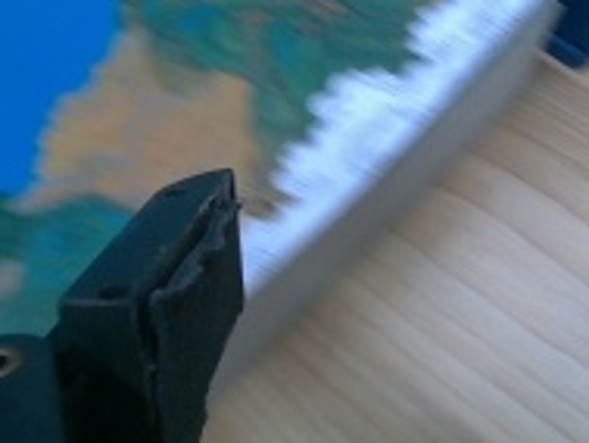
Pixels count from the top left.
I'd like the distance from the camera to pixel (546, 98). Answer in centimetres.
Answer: 18.0 centimetres
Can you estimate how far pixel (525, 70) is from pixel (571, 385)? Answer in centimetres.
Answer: 7.9 centimetres
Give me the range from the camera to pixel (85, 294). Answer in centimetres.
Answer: 7.0 centimetres
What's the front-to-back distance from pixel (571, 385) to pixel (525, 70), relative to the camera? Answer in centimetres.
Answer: 2.5 centimetres
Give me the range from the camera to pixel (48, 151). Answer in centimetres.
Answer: 14.0 centimetres
